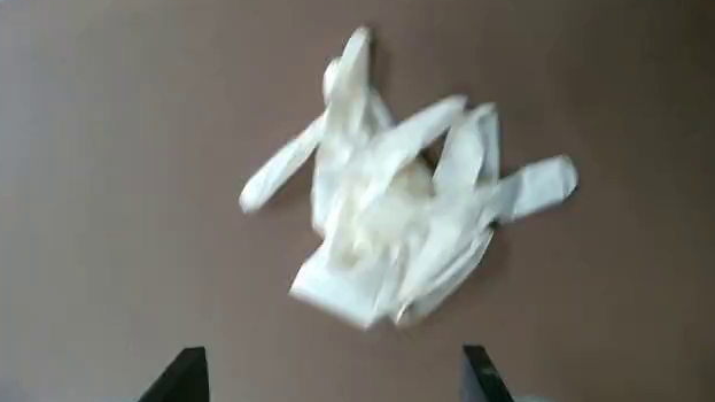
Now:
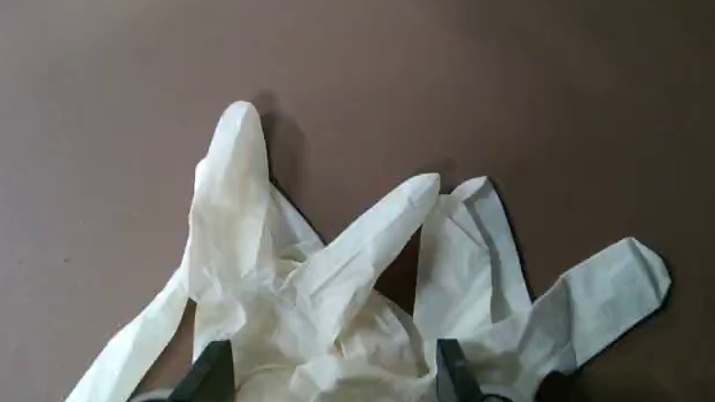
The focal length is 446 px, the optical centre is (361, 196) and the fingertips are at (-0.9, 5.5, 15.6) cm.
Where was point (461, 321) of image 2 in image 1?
[461, 180]
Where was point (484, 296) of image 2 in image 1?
[476, 171]
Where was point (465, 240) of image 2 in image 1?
[472, 138]
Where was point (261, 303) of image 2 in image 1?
[357, 151]
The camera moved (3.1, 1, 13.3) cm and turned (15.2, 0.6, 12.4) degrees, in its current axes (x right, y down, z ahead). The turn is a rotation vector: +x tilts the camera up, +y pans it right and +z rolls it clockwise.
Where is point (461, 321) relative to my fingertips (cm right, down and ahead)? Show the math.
Same point in image 1: (461, 180)
Lens distortion: small
Corrected for the turn = (461, 180) rotated by (-15.2, -0.6, -12.4) degrees = (465, 278)
Disparity in y = 278 - 321 = -43 px
Pixels from centre = 278 - 196 = 82 px
Depth = (focal length × move down - pixels from centre × move ahead) / disparity = (446 × 1 - 82 × 13.3) / (-43) = (446 - 1090.6) / (-43) = -644.6 / (-43) = 15.0 cm
Right of the camera = (x - centre x) × depth / focal length = (461 - 361) × 15.0 / 446 = 3.4 cm
Down from the camera = (y - centre y) × depth / focal length = (321 - 196) × 15.0 / 446 = 4.2 cm
From the fingertips = (right, down, depth) - fingertips = (3.4, 4.2, 15.0) - (-0.9, 5.5, 15.6) = (4.3, -1.3, -0.6) cm
Between the fingers? maybe
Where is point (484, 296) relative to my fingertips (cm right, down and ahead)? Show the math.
Same point in image 1: (476, 171)
Lens distortion: small
Corrected for the turn = (476, 171) rotated by (-15.2, -0.6, -12.4) degrees = (477, 265)
Disparity in y = 265 - 296 = -31 px
Pixels from centre = 265 - 196 = 69 px
Depth = (focal length × move down - pixels from centre × move ahead) / disparity = (446 × 1 - 69 × 13.3) / (-31) = (446 - 917.7) / (-31) = -471.7 / (-31) = 15.2 cm
Right of the camera = (x - centre x) × depth / focal length = (484 - 361) × 15.2 / 446 = 4.2 cm
Down from the camera = (y - centre y) × depth / focal length = (296 - 196) × 15.2 / 446 = 3.4 cm
From the fingertips = (right, down, depth) - fingertips = (4.2, 3.4, 15.2) - (-0.9, 5.5, 15.6) = (5.1, -2.1, -0.4) cm
Between the fingers? no
